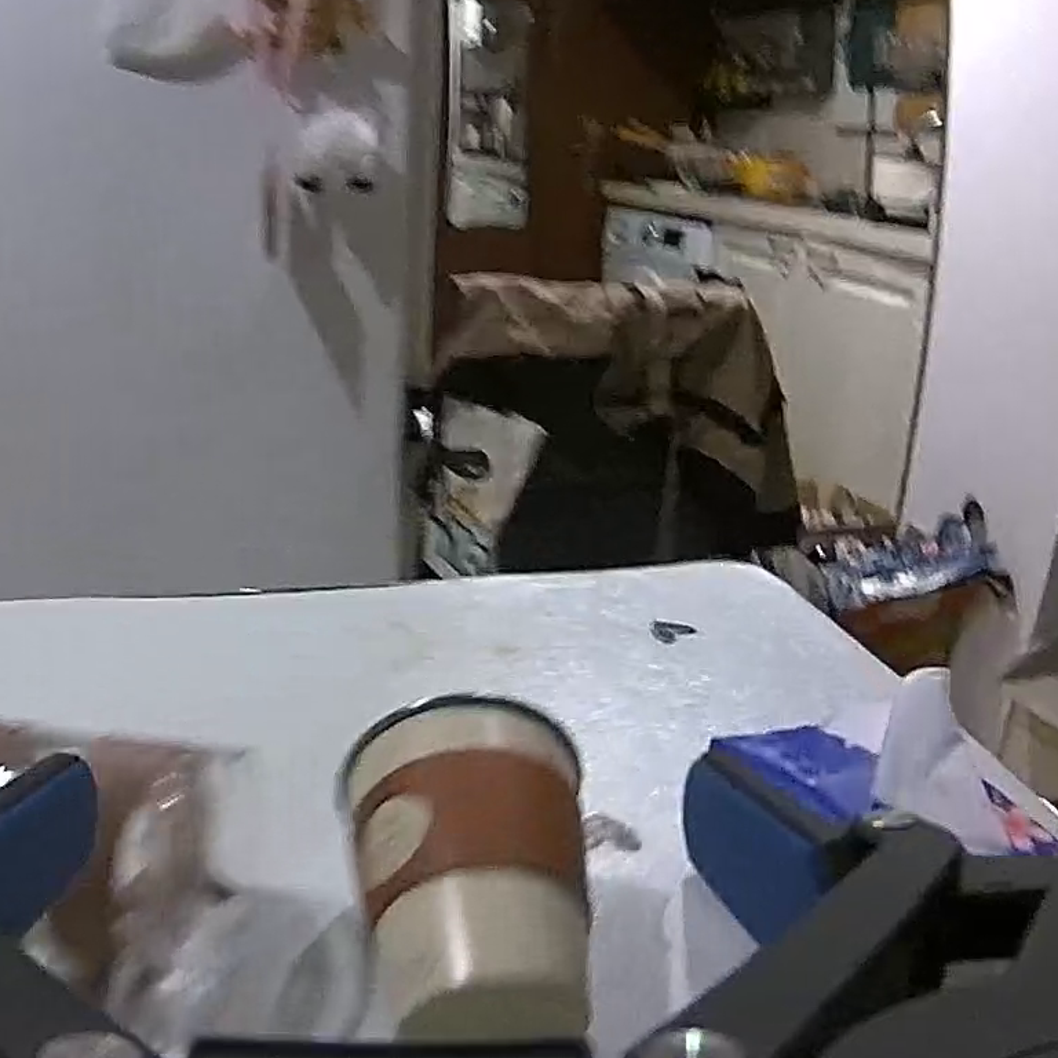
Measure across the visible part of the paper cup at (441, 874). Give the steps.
True size ≈ 6.7 cm
Opposite edges: (357, 881), (585, 863)
Size in the image = √((585 − 357)² + (881 − 863)²) = 229 px
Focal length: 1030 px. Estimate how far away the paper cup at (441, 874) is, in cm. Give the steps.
Distance = focal length × true size ÷ size in the image = 1030 × 6.7 ÷ 229 = 30.1 cm
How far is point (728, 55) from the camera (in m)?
3.023
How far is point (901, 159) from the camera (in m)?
1.855
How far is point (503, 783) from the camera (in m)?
0.295
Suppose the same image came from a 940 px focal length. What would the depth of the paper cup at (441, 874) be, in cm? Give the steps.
Distance = focal length × true size ÷ size in the image = 940 × 6.7 ÷ 229 = 27.5 cm
